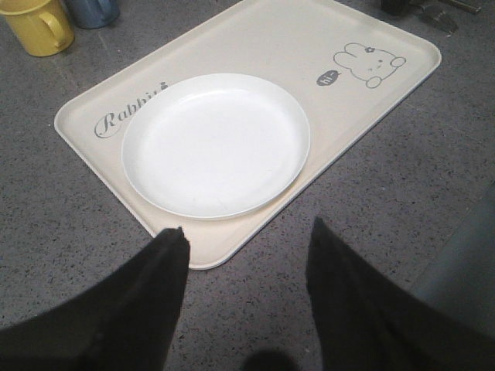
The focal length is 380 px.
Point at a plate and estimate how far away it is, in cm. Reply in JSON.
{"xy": [217, 144], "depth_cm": 38.5}
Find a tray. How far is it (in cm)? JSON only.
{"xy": [346, 63], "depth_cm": 45.1}
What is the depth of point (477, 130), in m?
0.380
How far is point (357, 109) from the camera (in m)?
0.407
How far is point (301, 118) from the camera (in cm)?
38.1
